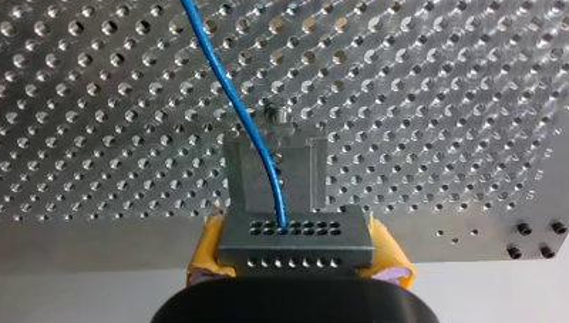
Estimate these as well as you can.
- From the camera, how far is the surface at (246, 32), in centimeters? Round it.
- 27 centimeters
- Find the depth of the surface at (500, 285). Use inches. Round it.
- 17 inches
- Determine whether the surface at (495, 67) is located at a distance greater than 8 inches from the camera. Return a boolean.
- true
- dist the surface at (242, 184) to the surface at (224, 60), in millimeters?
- 114 millimeters
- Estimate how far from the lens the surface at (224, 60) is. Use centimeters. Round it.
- 28 centimeters
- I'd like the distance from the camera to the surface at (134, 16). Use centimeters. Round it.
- 26 centimeters
